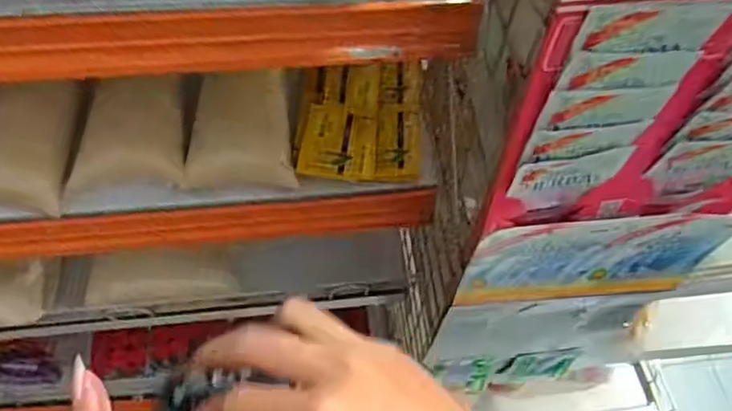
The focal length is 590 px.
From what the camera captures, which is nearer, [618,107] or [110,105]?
[618,107]

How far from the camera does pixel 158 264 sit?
621 mm

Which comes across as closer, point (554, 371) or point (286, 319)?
point (286, 319)

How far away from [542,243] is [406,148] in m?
0.177

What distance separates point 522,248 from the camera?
37.7cm

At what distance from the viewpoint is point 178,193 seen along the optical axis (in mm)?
479

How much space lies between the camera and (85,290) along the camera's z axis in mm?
605

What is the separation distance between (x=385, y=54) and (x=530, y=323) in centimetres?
26.3

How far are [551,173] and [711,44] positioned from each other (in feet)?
0.301

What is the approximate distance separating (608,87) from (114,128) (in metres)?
0.385

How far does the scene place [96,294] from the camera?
603mm

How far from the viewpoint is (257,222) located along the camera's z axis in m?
0.509

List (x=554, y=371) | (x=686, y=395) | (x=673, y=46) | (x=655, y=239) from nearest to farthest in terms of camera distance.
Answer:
1. (x=673, y=46)
2. (x=655, y=239)
3. (x=554, y=371)
4. (x=686, y=395)

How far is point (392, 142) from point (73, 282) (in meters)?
0.365

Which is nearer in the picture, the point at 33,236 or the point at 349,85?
the point at 33,236

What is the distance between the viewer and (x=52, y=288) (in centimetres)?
60.6

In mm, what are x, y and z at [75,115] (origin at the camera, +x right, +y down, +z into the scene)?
(-239, -73, 487)

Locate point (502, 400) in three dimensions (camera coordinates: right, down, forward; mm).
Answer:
(234, 336, 1021)

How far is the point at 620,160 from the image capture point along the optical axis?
0.309m

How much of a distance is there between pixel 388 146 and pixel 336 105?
0.060 m

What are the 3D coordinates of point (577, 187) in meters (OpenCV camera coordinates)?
(0.116, -0.010, 0.324)

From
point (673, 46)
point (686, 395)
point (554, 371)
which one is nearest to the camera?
point (673, 46)

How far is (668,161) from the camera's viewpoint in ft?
1.057
